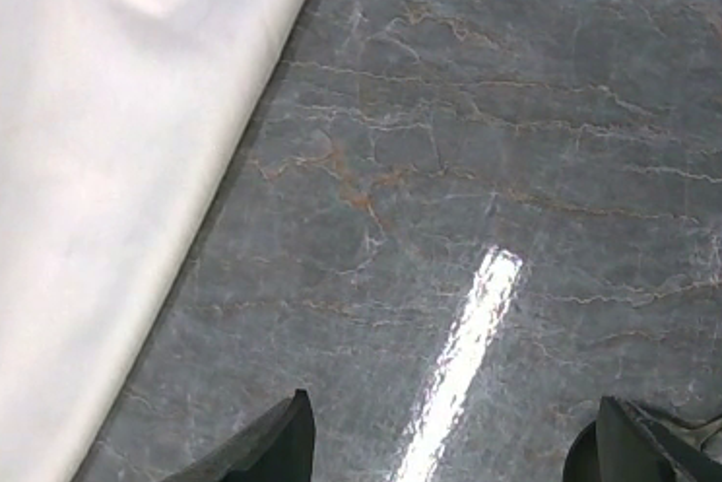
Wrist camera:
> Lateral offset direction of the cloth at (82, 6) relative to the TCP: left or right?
That's left.
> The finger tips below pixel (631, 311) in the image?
Yes.
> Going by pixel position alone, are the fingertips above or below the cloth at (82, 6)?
The fingertips appear below the cloth at (82, 6) in the photo.
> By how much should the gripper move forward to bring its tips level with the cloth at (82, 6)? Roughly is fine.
About 30 cm along the axis.
